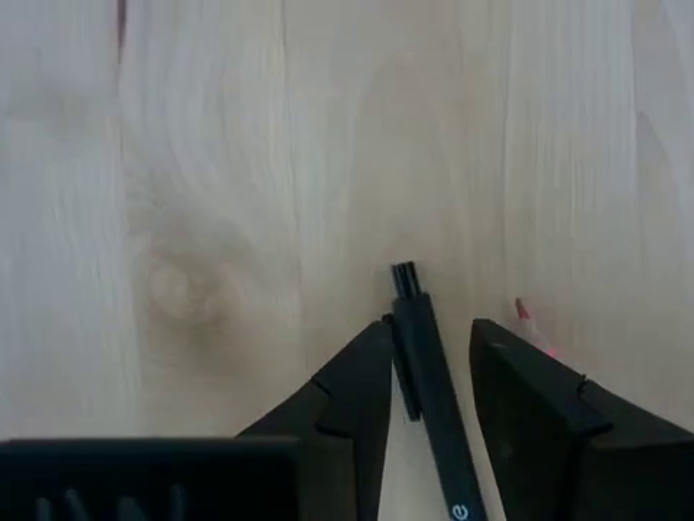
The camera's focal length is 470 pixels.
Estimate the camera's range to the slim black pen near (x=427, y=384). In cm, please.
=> 12.3
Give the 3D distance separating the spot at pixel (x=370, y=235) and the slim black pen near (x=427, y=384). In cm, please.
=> 4.3
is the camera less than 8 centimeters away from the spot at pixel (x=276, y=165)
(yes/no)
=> no
